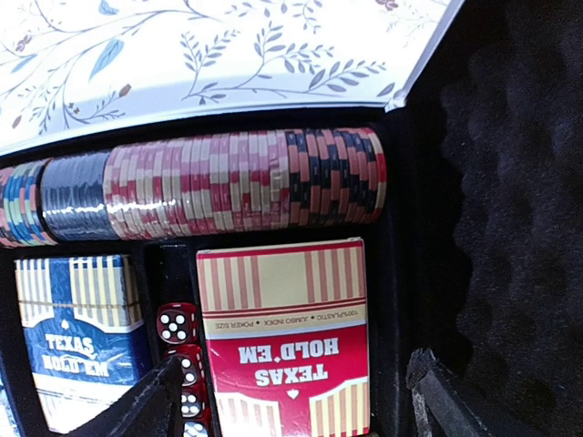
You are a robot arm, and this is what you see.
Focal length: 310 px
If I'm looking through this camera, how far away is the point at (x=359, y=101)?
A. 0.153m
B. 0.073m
A
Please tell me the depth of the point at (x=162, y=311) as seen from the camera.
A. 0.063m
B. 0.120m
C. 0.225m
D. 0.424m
B
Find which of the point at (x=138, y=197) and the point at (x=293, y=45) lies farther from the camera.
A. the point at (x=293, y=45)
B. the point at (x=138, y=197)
A
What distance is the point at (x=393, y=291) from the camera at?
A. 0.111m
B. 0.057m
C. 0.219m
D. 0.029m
A
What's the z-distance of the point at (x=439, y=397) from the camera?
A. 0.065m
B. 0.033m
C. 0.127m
A
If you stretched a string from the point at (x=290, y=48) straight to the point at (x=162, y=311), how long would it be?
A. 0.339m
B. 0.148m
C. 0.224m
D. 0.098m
B
